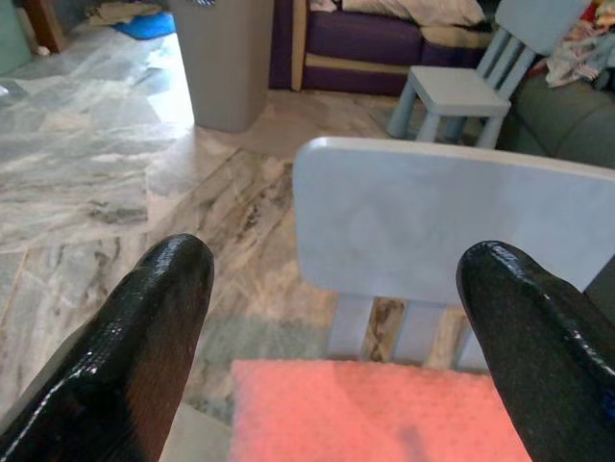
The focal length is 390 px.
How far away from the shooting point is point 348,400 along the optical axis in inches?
17.80

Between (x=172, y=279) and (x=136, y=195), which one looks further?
(x=136, y=195)

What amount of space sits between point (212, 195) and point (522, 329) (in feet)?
3.73

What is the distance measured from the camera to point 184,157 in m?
1.26

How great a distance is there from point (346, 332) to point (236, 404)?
0.16m

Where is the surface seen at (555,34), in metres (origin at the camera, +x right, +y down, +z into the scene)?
(0.656, -0.539, 1.034)

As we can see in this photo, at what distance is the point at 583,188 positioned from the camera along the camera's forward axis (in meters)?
0.36

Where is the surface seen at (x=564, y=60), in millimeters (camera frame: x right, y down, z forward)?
(693, -479, 1056)

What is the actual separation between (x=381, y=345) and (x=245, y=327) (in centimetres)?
31.3

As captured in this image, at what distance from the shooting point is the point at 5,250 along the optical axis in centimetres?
96.3

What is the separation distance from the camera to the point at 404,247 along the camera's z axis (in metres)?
0.41

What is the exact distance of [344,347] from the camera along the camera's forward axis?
0.51 meters

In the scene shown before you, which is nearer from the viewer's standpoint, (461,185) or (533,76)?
(461,185)

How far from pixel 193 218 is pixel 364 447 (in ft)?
2.70

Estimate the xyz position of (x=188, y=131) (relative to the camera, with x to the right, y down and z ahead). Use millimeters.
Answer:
(-430, -361, 1356)

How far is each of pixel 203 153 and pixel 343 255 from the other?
988mm

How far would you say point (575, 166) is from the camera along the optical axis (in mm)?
370

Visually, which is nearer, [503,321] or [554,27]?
[503,321]

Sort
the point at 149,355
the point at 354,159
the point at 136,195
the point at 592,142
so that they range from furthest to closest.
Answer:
the point at 136,195, the point at 592,142, the point at 354,159, the point at 149,355

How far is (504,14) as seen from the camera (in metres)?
1.21

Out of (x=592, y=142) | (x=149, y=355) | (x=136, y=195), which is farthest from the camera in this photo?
(x=136, y=195)

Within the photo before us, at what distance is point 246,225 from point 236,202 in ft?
0.32

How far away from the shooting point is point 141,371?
0.209 ft
